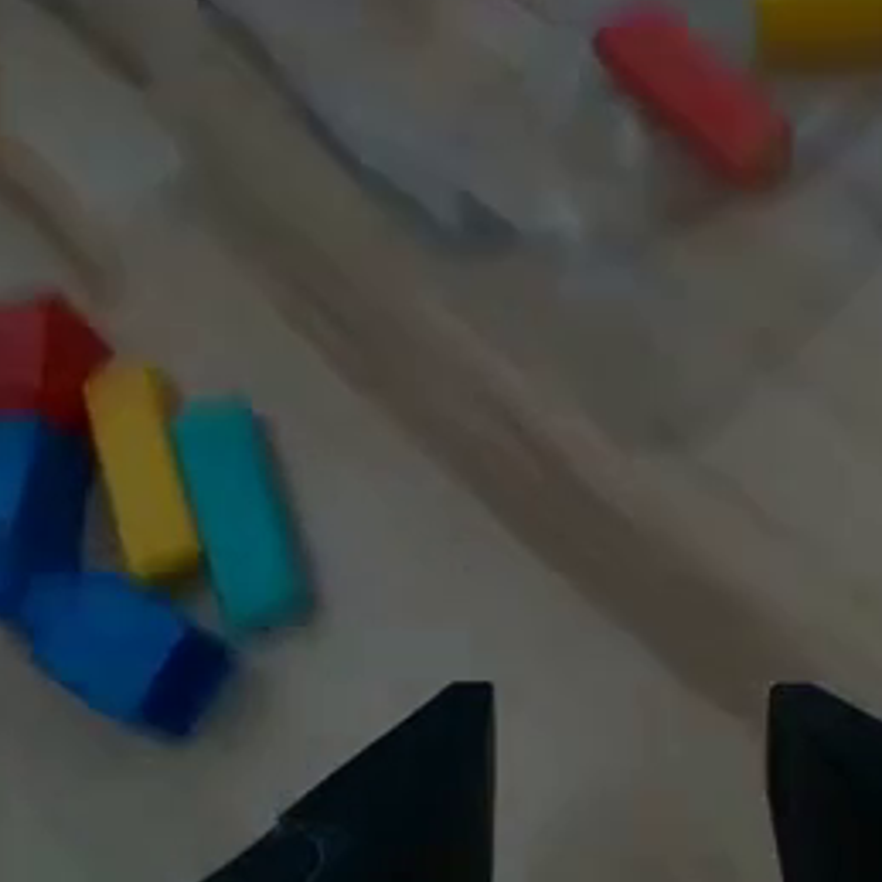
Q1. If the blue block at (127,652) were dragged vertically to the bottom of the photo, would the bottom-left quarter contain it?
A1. yes

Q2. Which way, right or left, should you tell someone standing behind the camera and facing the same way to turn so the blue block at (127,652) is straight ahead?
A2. left

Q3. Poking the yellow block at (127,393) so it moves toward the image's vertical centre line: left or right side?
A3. left

